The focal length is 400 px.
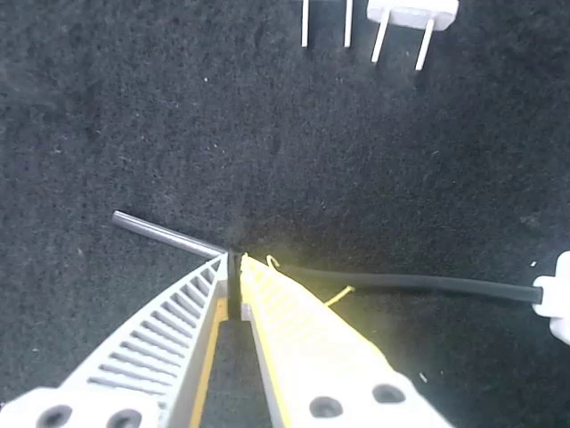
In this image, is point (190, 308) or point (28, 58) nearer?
point (190, 308)

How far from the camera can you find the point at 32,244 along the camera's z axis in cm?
12.8

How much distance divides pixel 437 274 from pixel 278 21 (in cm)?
9.1

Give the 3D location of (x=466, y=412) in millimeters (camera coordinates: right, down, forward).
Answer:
(59, 63, 125)

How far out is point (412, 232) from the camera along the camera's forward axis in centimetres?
12.5

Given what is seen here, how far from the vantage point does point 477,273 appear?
12.5 centimetres

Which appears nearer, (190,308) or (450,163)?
(190,308)

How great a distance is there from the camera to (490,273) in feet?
0.409

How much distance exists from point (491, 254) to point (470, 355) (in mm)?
32

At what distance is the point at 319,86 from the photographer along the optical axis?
4.90 inches

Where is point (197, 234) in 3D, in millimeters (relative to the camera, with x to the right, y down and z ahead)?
(-24, 9, 127)

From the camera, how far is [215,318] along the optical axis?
0.343 feet

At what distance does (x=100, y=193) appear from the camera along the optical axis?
0.418 ft

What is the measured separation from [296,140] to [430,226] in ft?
0.161

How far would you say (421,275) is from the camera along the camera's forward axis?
0.125m

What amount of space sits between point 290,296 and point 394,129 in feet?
0.198

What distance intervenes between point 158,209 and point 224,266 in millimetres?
29

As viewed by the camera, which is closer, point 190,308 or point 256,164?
point 190,308

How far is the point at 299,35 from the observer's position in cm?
12.4

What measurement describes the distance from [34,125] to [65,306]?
0.058 m

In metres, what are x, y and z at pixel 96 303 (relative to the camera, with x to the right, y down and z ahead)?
(-0.056, 0.030, 0.128)
